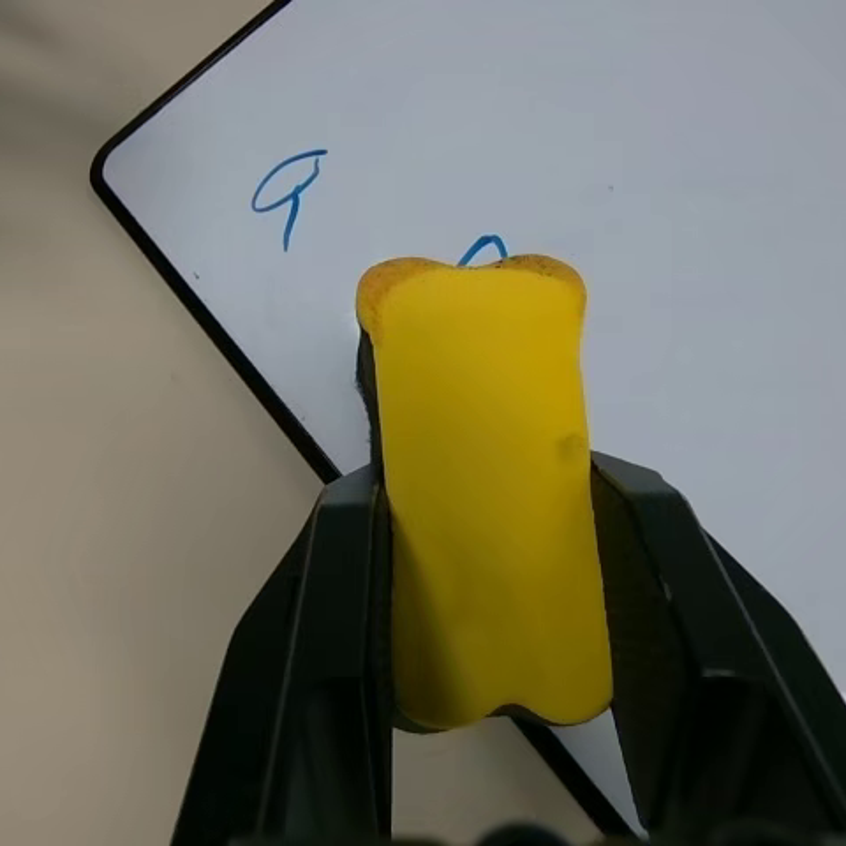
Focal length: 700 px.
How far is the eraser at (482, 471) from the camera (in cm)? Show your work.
Real size: about 6.0 cm
Edge pixels: (469, 266), (499, 709)
Size in the image = sqrt((499 - 469)^2 + (709 - 266)^2) = 444 px
Distance = focal length * real size / size in the image = 700 * 6.0 / 444 = 9.5 cm
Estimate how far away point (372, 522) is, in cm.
8.0
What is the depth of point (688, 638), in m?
0.063
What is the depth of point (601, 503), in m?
0.088
